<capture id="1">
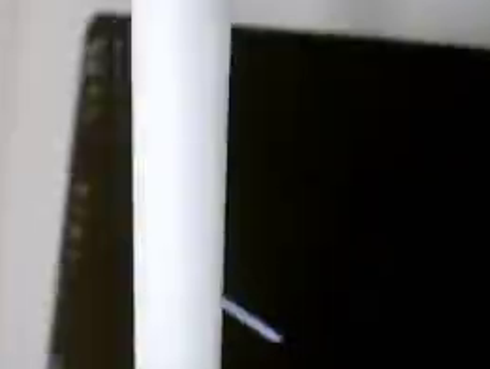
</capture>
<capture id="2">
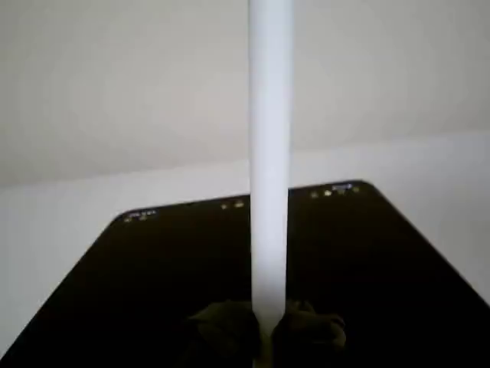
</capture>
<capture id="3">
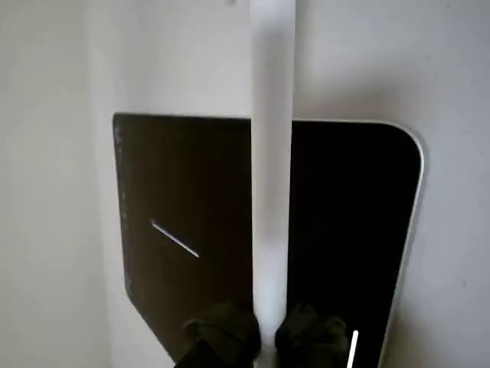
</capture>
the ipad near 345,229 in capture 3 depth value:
8.6 centimetres
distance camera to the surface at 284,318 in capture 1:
18.7 centimetres
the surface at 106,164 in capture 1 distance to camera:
28.4 centimetres
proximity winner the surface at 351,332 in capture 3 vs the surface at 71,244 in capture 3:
the surface at 351,332 in capture 3
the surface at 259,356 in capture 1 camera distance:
19.5 centimetres
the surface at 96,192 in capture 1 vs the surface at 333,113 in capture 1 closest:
the surface at 333,113 in capture 1
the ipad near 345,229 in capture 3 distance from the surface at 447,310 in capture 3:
3.3 centimetres
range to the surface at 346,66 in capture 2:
29.7 centimetres
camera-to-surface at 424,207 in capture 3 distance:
7.0 centimetres
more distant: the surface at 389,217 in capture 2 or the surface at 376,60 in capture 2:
the surface at 376,60 in capture 2
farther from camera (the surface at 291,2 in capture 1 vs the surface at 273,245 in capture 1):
the surface at 291,2 in capture 1
